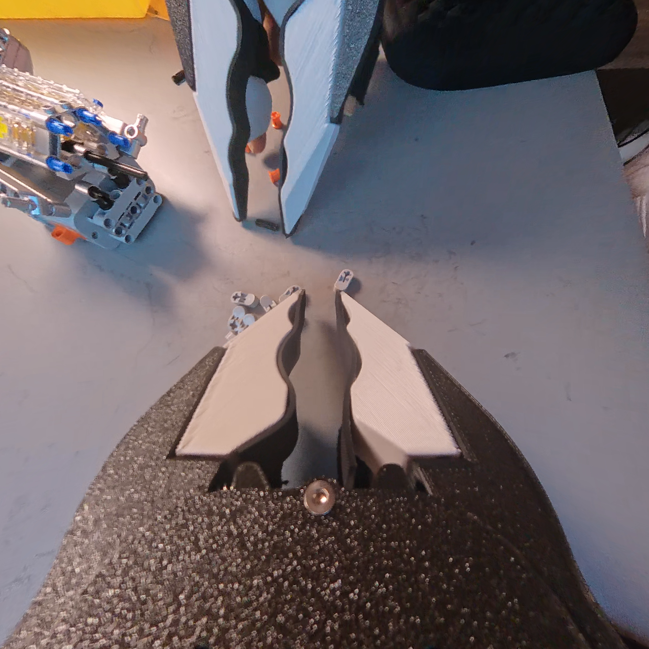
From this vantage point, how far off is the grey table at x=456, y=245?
17cm

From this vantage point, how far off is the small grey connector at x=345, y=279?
17cm

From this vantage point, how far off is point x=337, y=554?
4cm

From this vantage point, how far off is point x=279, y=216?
18cm

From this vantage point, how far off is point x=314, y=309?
17cm

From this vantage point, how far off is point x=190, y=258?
18cm

